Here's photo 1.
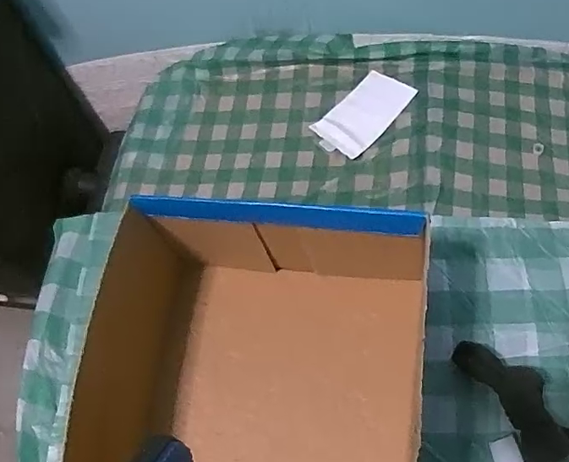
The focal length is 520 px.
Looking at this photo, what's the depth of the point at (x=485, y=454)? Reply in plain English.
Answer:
The camera is separated from the point at (x=485, y=454) by 34.0 centimeters.
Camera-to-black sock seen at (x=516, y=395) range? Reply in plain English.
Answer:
From the lens, the black sock seen at (x=516, y=395) is about 32.9 centimeters away.
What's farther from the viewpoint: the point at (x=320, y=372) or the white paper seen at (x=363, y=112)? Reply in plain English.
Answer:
Of the point at (x=320, y=372) and the white paper seen at (x=363, y=112), the one sitting further away is the white paper seen at (x=363, y=112).
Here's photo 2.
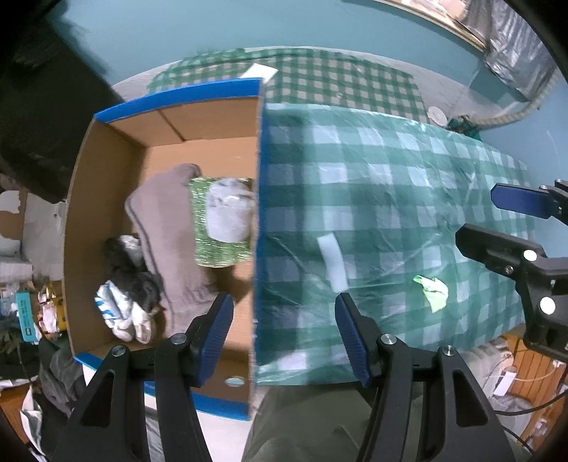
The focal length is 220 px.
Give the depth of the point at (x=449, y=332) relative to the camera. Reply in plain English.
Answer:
The camera sees the point at (x=449, y=332) at a depth of 24.1 centimeters.
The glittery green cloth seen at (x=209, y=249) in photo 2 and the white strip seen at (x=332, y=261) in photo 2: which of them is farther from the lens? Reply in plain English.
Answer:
As for the glittery green cloth seen at (x=209, y=249) in photo 2 and the white strip seen at (x=332, y=261) in photo 2, the farther away is the white strip.
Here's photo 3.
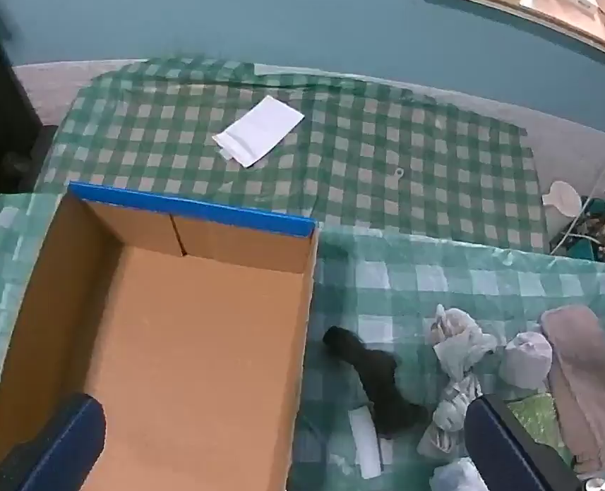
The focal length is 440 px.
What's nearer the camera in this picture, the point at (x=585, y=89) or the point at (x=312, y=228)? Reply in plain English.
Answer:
Comparing how far the point at (x=585, y=89) and the point at (x=312, y=228) are from the camera, the nearer is the point at (x=312, y=228).
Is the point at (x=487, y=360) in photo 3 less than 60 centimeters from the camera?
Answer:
Yes
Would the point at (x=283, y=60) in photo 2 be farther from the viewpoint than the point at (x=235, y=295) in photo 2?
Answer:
Yes
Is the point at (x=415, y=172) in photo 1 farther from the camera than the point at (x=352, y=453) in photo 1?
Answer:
Yes
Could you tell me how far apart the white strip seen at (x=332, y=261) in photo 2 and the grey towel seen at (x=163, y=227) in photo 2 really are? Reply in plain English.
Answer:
The white strip seen at (x=332, y=261) in photo 2 and the grey towel seen at (x=163, y=227) in photo 2 are 19.3 centimeters apart.
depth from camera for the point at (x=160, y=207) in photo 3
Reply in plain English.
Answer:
As far as I can tell, the point at (x=160, y=207) in photo 3 is 35.5 centimeters from the camera.
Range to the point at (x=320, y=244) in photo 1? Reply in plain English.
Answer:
The camera is separated from the point at (x=320, y=244) in photo 1 by 38.7 centimeters.
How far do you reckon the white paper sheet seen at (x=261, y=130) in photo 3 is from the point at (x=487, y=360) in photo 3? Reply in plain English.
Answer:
The 3D distance between the white paper sheet seen at (x=261, y=130) in photo 3 and the point at (x=487, y=360) in photo 3 comes to 70.1 centimeters.
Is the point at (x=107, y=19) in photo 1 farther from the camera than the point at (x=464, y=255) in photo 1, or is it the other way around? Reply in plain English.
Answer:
Checking the point at (x=107, y=19) in photo 1 against the point at (x=464, y=255) in photo 1, the farther from the camera turns out to be the point at (x=107, y=19) in photo 1.
